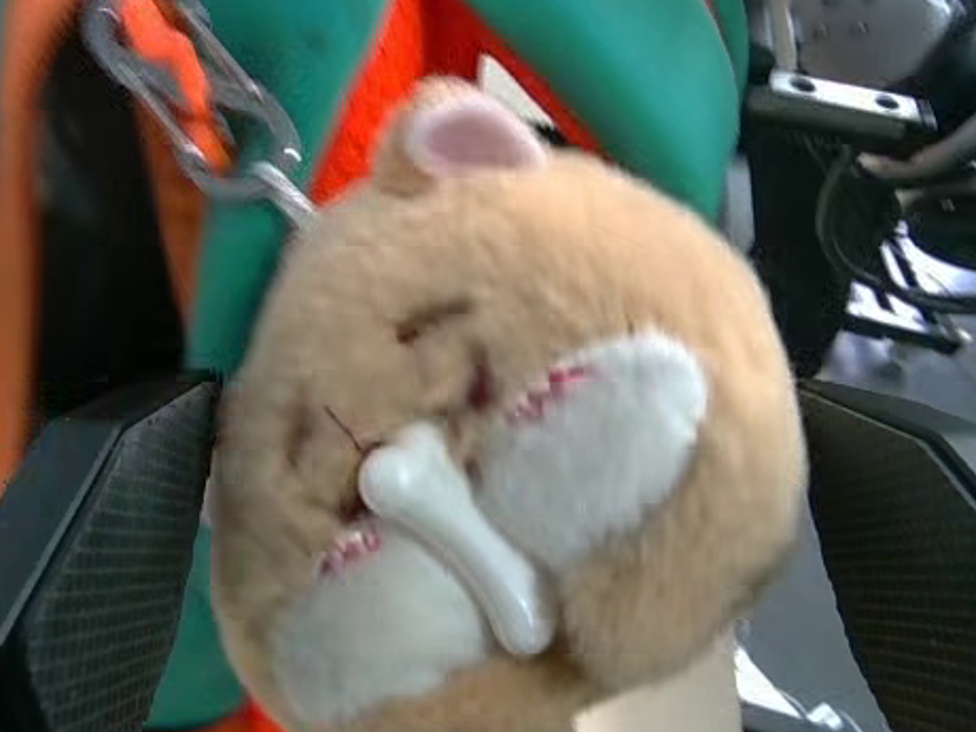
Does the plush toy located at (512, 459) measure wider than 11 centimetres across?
Nope.
